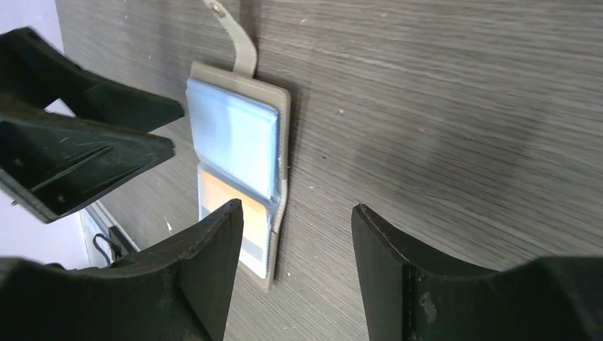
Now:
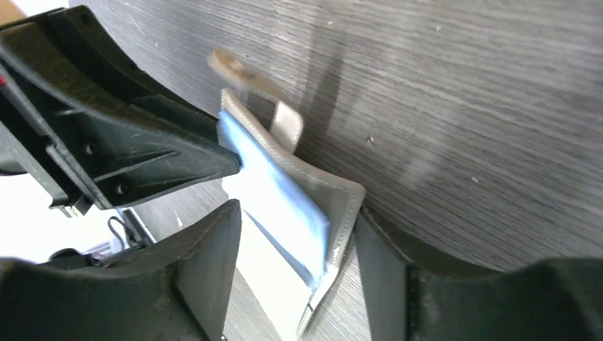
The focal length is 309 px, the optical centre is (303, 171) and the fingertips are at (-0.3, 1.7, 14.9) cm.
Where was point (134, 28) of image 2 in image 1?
[128, 45]
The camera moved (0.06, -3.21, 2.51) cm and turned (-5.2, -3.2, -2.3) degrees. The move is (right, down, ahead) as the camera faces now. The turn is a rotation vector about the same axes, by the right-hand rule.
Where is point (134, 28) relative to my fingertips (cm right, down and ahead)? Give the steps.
Same point in image 1: (128, 45)
Lens distortion: small
Without the rotation = (128, 45) rotated by (5.2, 3.2, 2.3) degrees = (149, 8)
Parallax in y = 8 - 28 = -20 px
Pixels from centre = 8 - 171 = -163 px
Depth = (focal length * move down - pixels from centre * move ahead) / parallax = (309 * (-3.21) - (-163) * 2.51) / (-20) = (-991.89 - (-409.13)) / (-20) = -582.76 / (-20) = 29.1 cm
Right of the camera: about -16.1 cm
Down from the camera: about -13.7 cm
Offset = (right, down, depth) - fingertips = (-16.1, -13.7, 29.1) - (-0.3, 1.7, 14.9) = (-15.8, -15.4, 14.2) cm
Is that point where the fingertips would close? no
